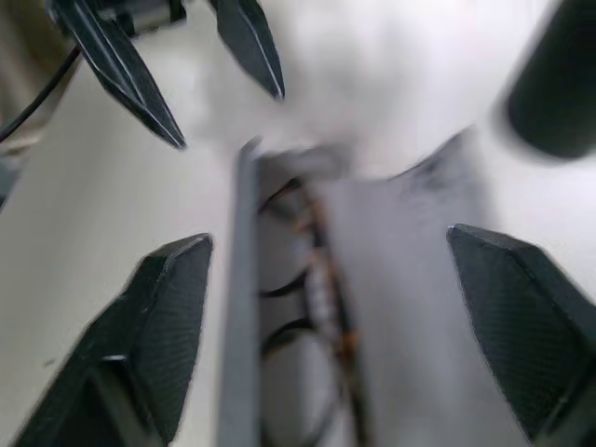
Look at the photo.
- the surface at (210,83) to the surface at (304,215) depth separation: 4cm
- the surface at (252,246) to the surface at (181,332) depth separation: 11cm
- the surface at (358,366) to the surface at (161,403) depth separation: 9cm
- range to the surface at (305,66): 24cm
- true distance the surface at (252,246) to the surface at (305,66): 13cm
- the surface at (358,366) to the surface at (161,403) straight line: 11cm
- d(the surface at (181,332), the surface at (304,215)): 12cm
